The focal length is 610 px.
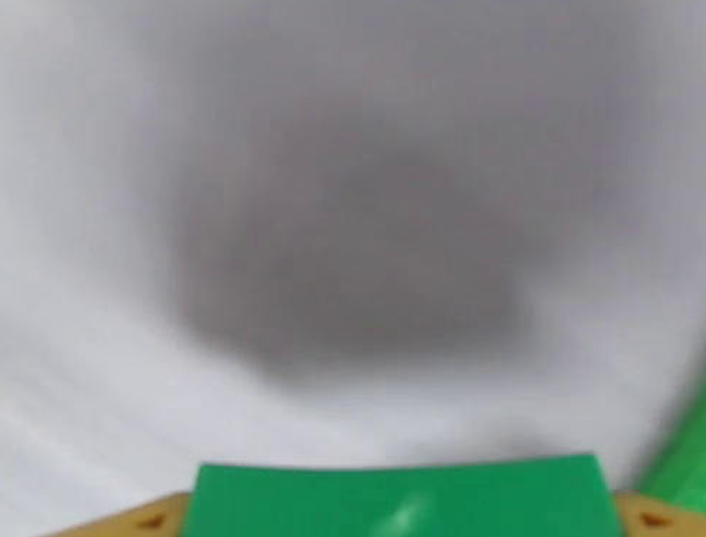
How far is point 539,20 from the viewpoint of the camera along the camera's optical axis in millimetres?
95

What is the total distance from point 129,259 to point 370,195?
0.158 ft

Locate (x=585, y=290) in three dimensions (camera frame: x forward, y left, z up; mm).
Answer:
(117, -47, -5)

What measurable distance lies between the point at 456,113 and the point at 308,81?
26 millimetres

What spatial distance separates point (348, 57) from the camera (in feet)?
0.319

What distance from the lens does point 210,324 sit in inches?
4.65

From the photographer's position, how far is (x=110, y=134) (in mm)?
101

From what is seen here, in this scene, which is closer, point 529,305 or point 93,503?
point 529,305

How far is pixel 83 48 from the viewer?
3.71 inches

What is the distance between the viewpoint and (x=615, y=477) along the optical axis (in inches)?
5.59

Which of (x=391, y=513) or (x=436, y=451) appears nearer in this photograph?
(x=391, y=513)

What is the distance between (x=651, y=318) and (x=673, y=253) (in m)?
0.016

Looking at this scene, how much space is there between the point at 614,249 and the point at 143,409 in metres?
0.107

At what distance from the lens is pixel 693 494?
0.120 metres

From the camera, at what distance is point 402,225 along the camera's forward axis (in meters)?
0.111

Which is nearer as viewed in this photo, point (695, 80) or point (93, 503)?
point (695, 80)

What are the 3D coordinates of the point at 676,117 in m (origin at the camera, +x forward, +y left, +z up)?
(0.102, -0.063, 0.029)

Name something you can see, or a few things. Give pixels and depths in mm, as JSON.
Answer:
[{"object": "green brick", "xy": [397, 533], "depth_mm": 75}]
